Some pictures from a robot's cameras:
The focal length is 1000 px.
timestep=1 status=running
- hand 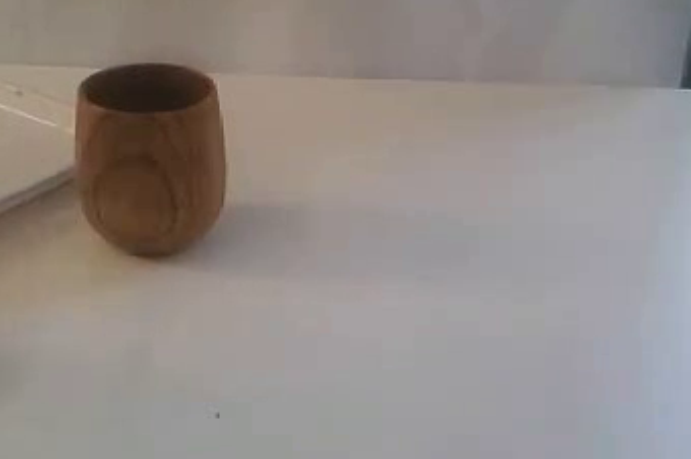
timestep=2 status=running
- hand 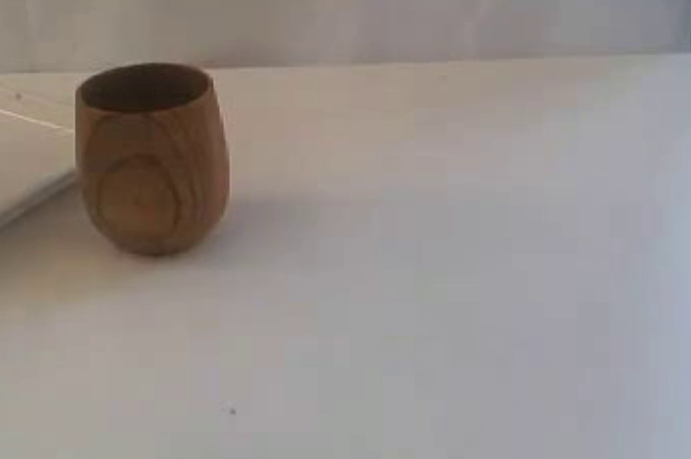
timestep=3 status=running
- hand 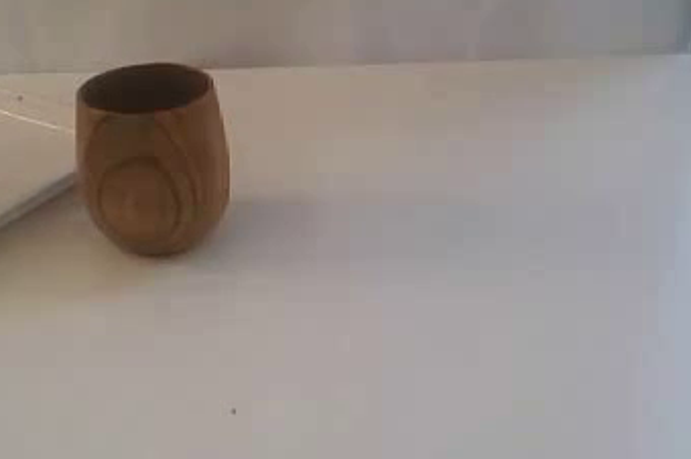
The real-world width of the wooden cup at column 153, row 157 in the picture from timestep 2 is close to 0.071 m.
